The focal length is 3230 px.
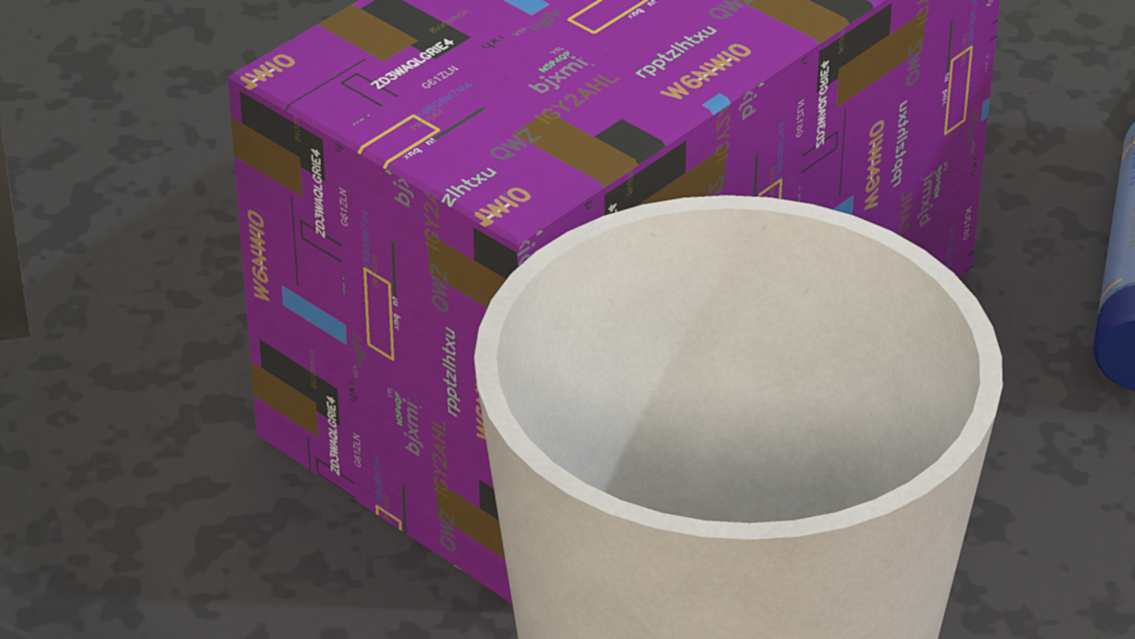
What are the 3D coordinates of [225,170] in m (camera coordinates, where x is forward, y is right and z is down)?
(0.643, -0.068, -0.030)

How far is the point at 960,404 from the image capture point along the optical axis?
45.0 cm

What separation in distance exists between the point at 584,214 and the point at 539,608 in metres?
0.084

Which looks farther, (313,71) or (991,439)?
(991,439)

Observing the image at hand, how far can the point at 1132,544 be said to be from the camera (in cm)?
56.1

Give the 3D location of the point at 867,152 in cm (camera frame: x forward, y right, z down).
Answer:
(56.7, 5.3, -2.9)

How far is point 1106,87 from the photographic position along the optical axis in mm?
665

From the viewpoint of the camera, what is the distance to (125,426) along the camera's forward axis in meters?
0.584

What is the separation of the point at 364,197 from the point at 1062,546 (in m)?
0.138

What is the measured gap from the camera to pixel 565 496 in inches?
16.55

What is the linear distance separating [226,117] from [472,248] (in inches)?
6.42

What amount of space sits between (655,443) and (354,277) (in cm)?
7.2

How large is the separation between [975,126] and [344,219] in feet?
0.430

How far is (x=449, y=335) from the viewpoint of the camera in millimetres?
522

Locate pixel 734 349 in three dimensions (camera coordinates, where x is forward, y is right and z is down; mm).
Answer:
(479, 25, 4)

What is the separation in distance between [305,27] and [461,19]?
0.145 metres

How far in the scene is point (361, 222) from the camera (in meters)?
0.524

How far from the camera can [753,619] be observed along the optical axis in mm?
425

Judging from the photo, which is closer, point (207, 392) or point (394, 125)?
point (394, 125)

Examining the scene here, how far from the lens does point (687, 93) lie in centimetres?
52.6
